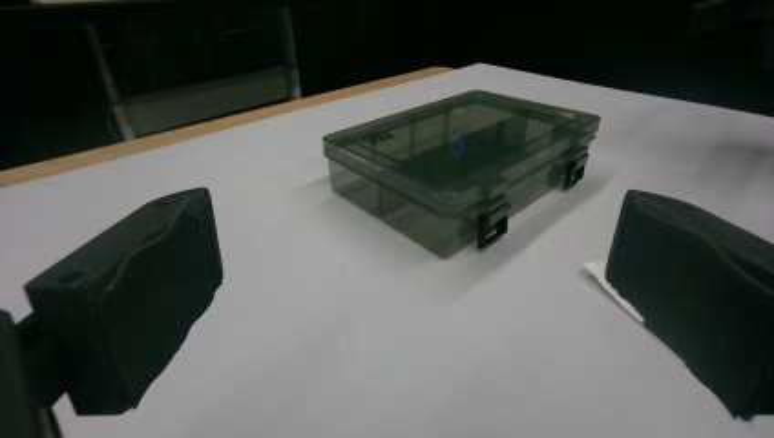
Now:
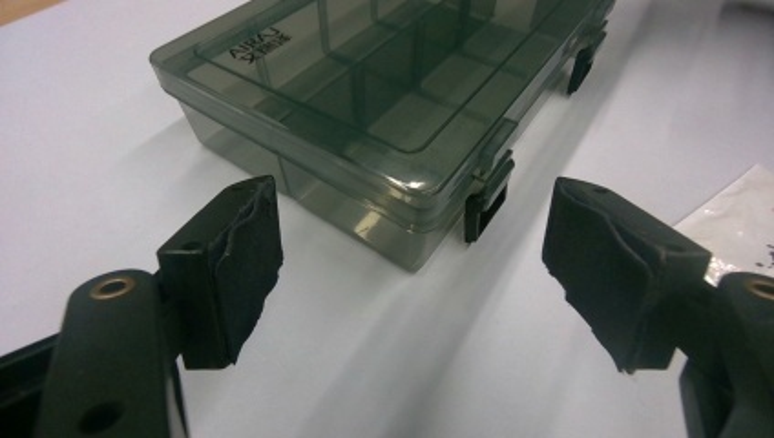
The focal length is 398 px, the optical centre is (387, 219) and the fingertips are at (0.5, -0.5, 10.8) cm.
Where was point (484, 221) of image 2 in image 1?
[491, 240]
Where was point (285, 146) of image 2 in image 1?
[385, 180]
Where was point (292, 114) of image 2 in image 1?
[392, 164]
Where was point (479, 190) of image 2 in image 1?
[485, 212]
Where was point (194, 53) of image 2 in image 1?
[345, 139]
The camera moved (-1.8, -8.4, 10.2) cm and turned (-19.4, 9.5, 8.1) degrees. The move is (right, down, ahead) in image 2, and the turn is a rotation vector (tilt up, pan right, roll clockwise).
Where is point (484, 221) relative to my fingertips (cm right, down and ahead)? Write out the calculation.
Match in image 1: (491, 240)
Lens distortion: small
Without the rotation = (491, 240) rotated by (19.4, -9.5, -8.1) degrees = (418, 93)
Parallax in y = 93 - 221 = -128 px
Pixels from centre = 93 - 219 = -126 px
Depth = (focal length * move down - pixels from centre * move ahead) / parallax = (398 * (-8.4) - (-126) * 10.2) / (-128) = (-3343.2 - (-1285.2)) / (-128) = -2058 / (-128) = 16.1 cm
Right of the camera = (x - centre x) * depth / focal length = (484 - 387) * 16.1 / 398 = 3.9 cm
Down from the camera = (y - centre y) * depth / focal length = (221 - 219) * 16.1 / 398 = 0.1 cm
From the fingertips = (right, down, depth) - fingertips = (3.9, 0.1, 16.1) - (0.5, -0.5, 10.8) = (3.4, 0.6, 5.3) cm
Would closing now pinch that exact spot? no
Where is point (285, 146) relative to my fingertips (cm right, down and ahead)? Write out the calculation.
Match in image 1: (385, 180)
Lens distortion: small
Without the rotation = (385, 180) rotated by (19.4, -9.5, -8.1) degrees = (298, 37)
Parallax in y = 37 - 146 = -109 px
Pixels from centre = 37 - 219 = -182 px
Depth = (focal length * move down - pixels from centre * move ahead) / parallax = (398 * (-8.4) - (-182) * 10.2) / (-109) = (-3343.2 - (-1856.4)) / (-109) = -1486.8 / (-109) = 13.6 cm
Right of the camera = (x - centre x) * depth / focal length = (285 - 387) * 13.6 / 398 = -3.5 cm
Down from the camera = (y - centre y) * depth / focal length = (146 - 219) * 13.6 / 398 = -2.5 cm
From the fingertips = (right, down, depth) - fingertips = (-3.5, -2.5, 13.6) - (0.5, -0.5, 10.8) = (-4.0, -2.0, 2.8) cm
Would closing now pinch that exact spot? no
